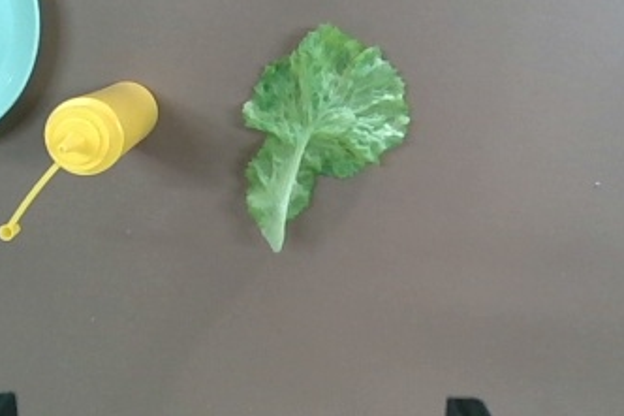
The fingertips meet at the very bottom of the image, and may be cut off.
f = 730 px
Would the hand remain short of the green lettuce leaf following a 60 centimeters forward move along its axis? Answer yes or no. no
What's the approach distance from the fingertips to the yellow squeeze bottle, in cm? 27.3
With respect to the gripper, is the green lettuce leaf located on the left or on the right? right
In the wrist camera image, does the gripper need to move up or down to point straight at the green lettuce leaf? up
How should I move — left/right, up/down — so the gripper aims at the yellow squeeze bottle, in cm? 10.2 left / 4.1 up
